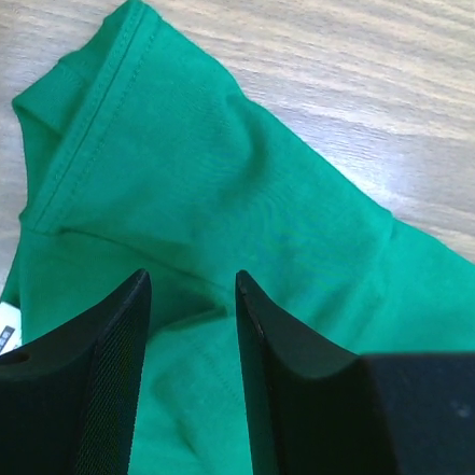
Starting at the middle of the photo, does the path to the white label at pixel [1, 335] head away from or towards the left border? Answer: towards
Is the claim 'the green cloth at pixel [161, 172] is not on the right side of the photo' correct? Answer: yes
